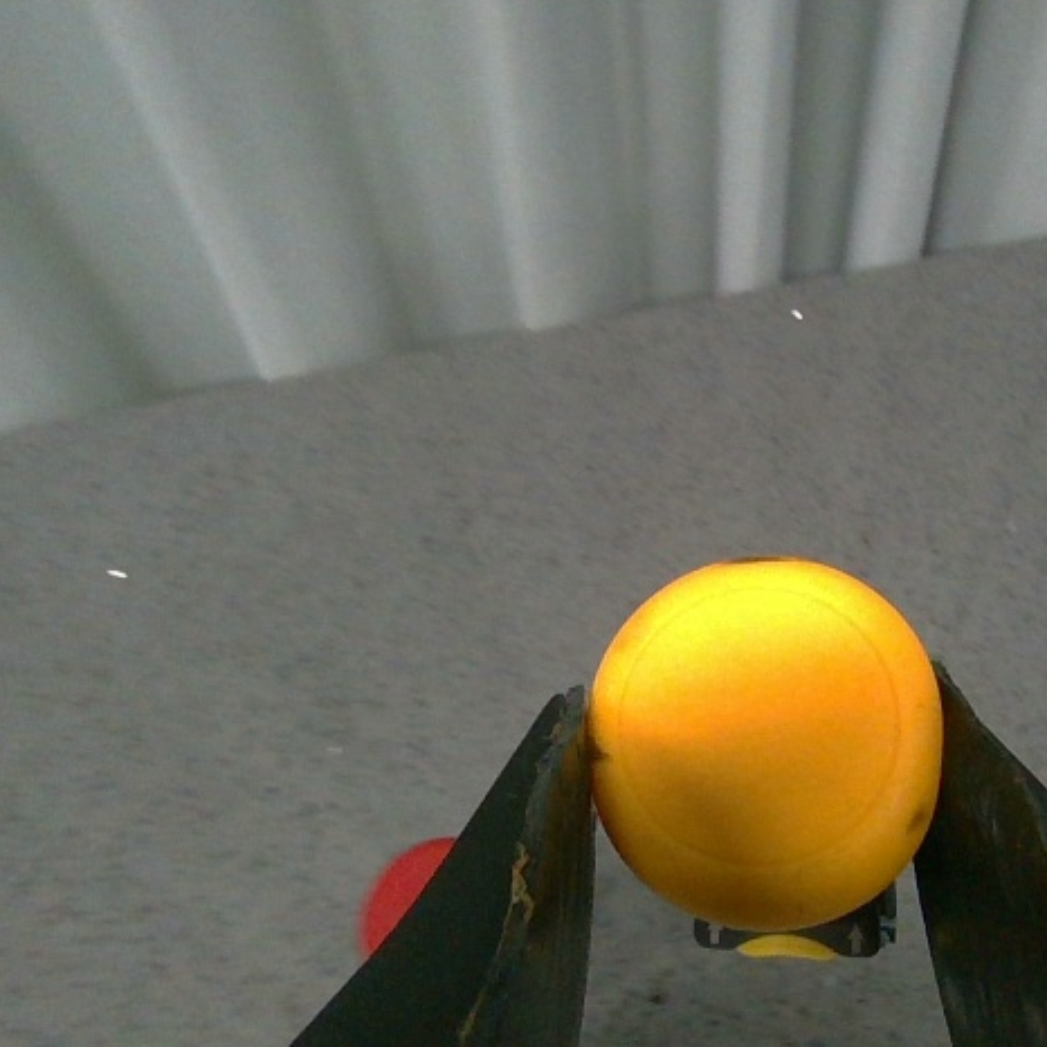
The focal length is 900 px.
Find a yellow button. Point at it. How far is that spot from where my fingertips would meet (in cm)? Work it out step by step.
Where the fingertips would meet: at (745, 684), depth ≈ 10.2 cm
Yellow button: at (762, 720), depth ≈ 8.7 cm
Forward = object depth - fingertip depth = 8.7 - 10.2 = -1.5 cm
Right of the fingertips ≈ 0.0 cm
Down from the fingertips ≈ 0.1 cm
Straight-line distance = √(forward² + right² + down²) = √((-1.5)² + 0.0² + 0.1²) = 1.5 cm
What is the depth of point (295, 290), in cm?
44.4
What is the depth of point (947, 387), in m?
0.468
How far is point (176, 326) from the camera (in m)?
0.446
